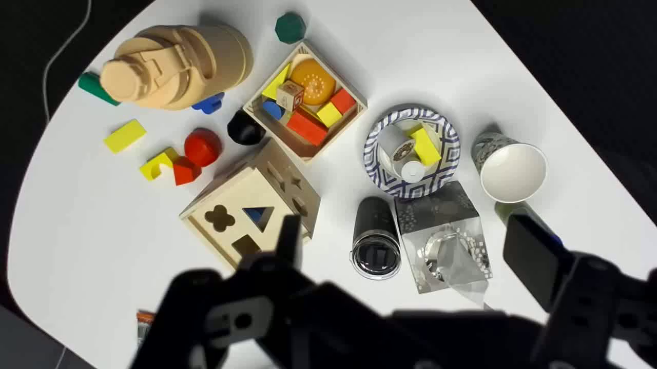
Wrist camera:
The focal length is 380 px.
(1) If someone who confuses left with right were asked to point at the object on the left here, which would they point at, the black tumbler or the yellow block seen at (126, 135)?
Solution: the black tumbler
(2) Of the two ends of the x-interval covering the yellow block seen at (126, 135) and the black tumbler, which, right or left, is set by the black tumbler?
Solution: right
